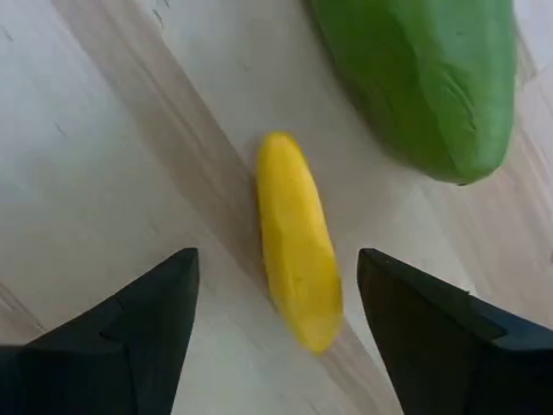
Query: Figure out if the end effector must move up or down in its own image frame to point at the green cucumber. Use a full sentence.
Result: To face the green cucumber head-on, the arm should shift in its camera frame up.
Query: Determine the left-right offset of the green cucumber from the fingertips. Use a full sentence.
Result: The lateral offset of the green cucumber from the gripper fingertips is 2.9 cm right.
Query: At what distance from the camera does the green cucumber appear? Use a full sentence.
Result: From the lens, the green cucumber is about 8.5 cm away.
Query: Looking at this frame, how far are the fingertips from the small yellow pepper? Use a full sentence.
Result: The small yellow pepper lies roughly 1.3 cm from the fingertips.
